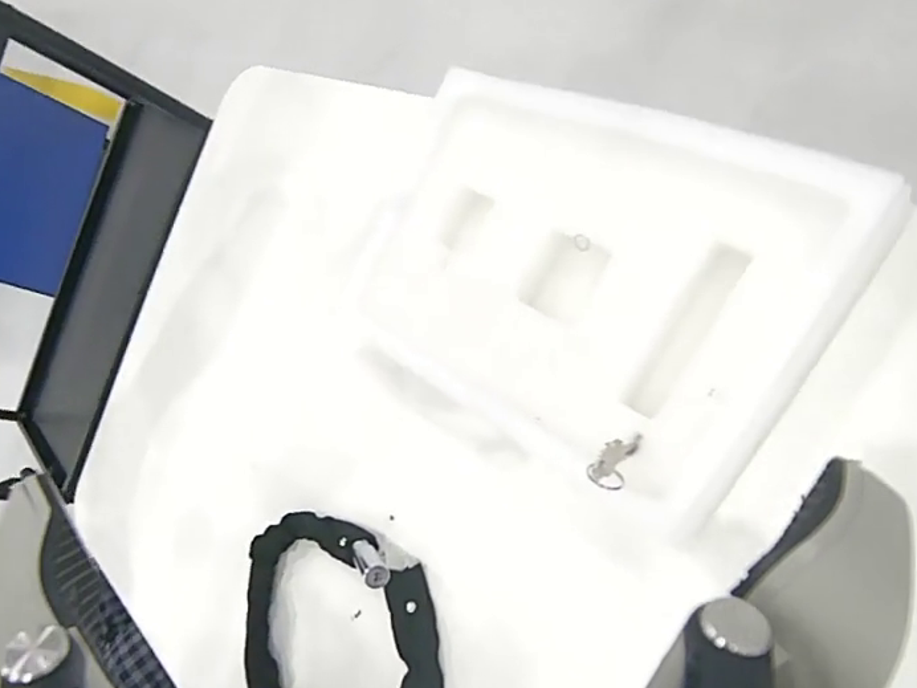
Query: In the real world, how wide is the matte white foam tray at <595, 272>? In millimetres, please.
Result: 207
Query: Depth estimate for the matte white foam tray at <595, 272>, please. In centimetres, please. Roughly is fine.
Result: 38
